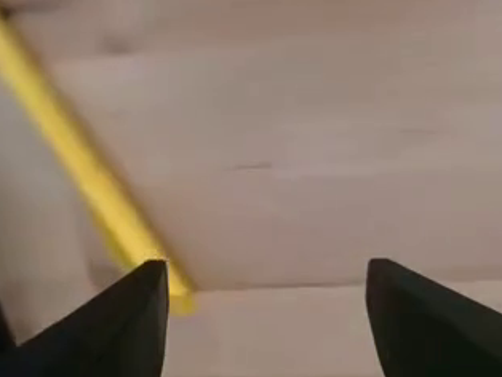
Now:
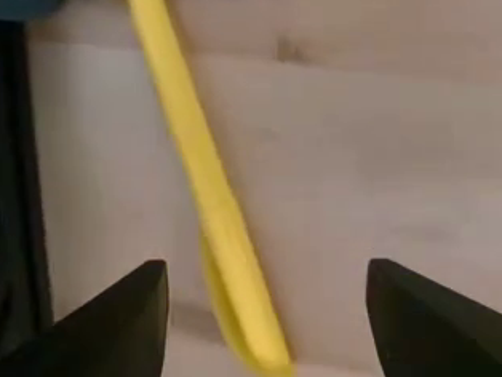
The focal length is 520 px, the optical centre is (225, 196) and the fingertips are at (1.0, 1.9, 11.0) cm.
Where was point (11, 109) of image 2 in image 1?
out of view
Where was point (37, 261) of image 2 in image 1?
out of view
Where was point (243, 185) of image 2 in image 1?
[116, 161]
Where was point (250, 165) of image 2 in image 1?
[115, 143]
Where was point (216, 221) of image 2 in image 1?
[100, 197]
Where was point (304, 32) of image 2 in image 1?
[123, 28]
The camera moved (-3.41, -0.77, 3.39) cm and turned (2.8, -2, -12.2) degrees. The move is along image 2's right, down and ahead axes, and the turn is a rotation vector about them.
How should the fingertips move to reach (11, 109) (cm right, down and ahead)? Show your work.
In image 1: out of view, so can't triangulate
Depth ≈ 14.1 cm
Right of the camera = (x − centre x) × depth / focal length = (11 − 225) × 14.1 / 520 = -5.8 cm
Down from the camera = (y − centre y) × depth / focal length = (109 − 196) × 14.1 / 520 = -2.4 cm
Offset = (right, down, depth) − fingertips = (-5.8, -2.4, 14.1) − (1.0, 1.9, 11.0) = (-6.8, -4.3, 3.1) cm
Would the fingertips close on that exact spot? no
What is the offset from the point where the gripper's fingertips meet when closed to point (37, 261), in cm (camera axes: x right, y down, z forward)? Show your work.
In image 1: out of view, so can't triangulate
Depth ≈ 16.3 cm
Right of the camera = (x − centre x) × depth / focal length = (37 − 225) × 16.3 / 520 = -5.9 cm
Down from the camera = (y − centre y) × depth / focal length = (261 − 196) × 16.3 / 520 = 2.0 cm
Offset = (right, down, depth) − fingertips = (-5.9, 2.0, 16.3) − (1.0, 1.9, 11.0) = (-6.9, 0.1, 5.3) cm
Would the fingertips close on that exact spot? no
